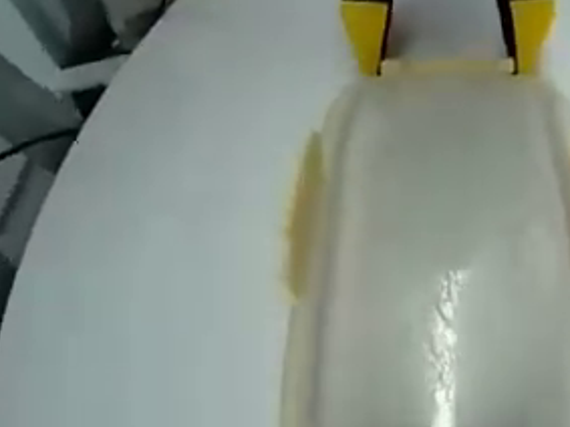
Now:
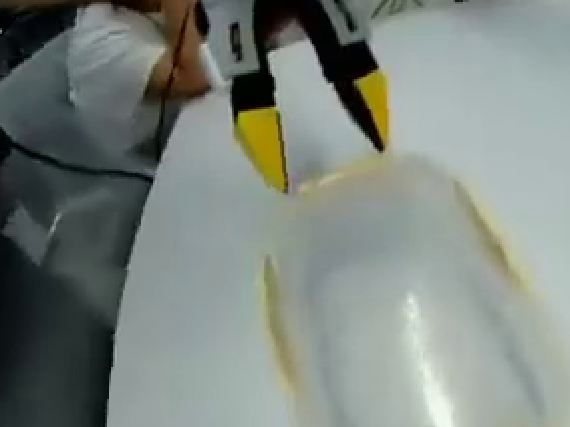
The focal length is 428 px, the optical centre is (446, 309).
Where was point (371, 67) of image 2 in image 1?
moved
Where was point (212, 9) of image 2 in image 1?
moved
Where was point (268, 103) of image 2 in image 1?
moved
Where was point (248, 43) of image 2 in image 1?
moved
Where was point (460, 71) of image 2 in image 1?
out of view
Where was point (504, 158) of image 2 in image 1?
out of view
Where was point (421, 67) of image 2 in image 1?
out of view
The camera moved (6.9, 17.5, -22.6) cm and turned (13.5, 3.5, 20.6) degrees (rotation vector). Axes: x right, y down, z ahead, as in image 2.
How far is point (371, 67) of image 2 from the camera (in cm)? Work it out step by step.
In image 1: it moved, so can't triangulate
Depth by eye ≈ 22.1 cm
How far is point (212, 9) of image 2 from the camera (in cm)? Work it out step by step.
In image 1: it moved, so can't triangulate
Depth by eye ≈ 16.0 cm
